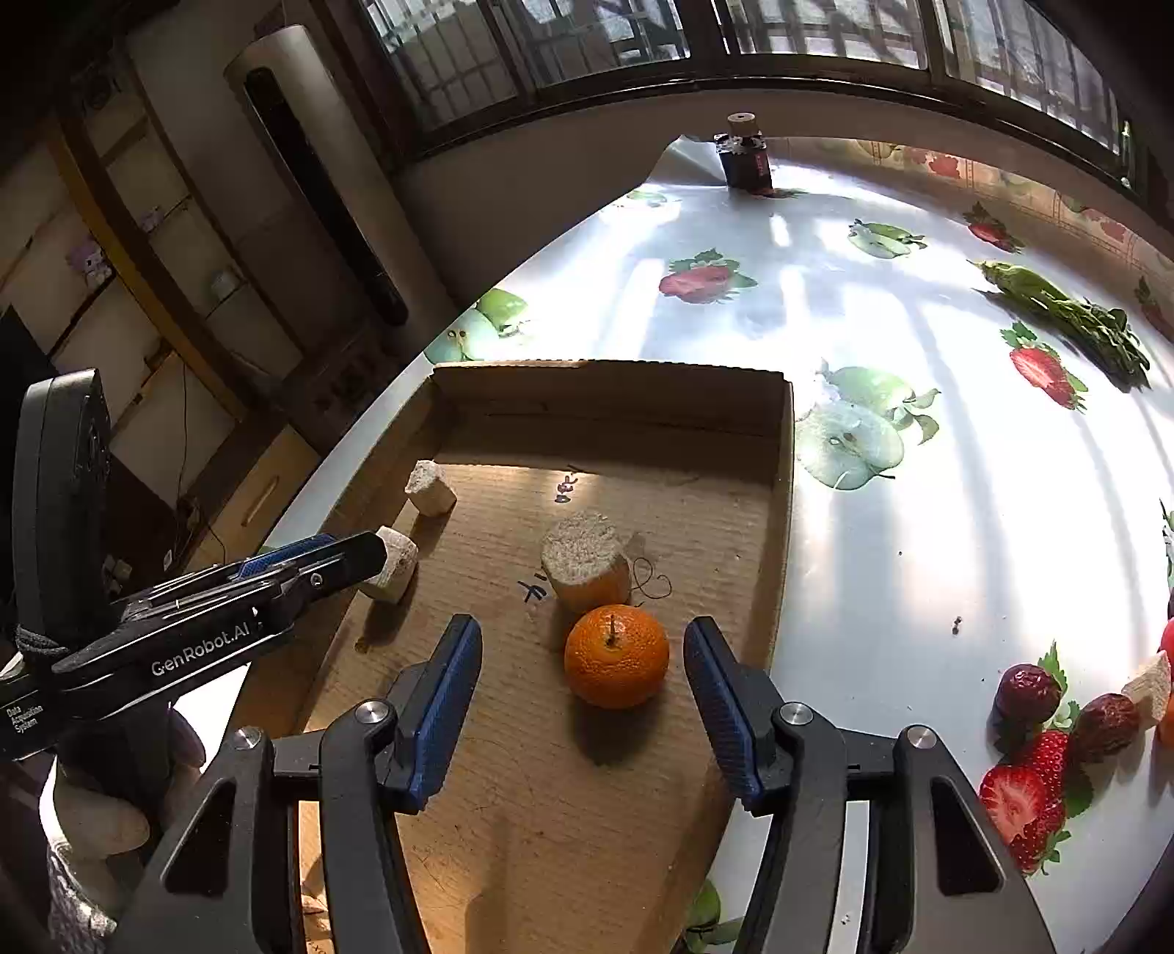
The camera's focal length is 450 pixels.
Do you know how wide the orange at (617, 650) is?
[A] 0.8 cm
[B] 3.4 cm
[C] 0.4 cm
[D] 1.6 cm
[B]
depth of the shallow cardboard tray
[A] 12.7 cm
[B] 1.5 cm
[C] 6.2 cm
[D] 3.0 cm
[A]
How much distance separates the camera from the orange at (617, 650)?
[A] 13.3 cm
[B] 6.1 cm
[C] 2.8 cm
[A]
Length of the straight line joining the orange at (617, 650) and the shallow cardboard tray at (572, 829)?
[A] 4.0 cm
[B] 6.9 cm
[B]
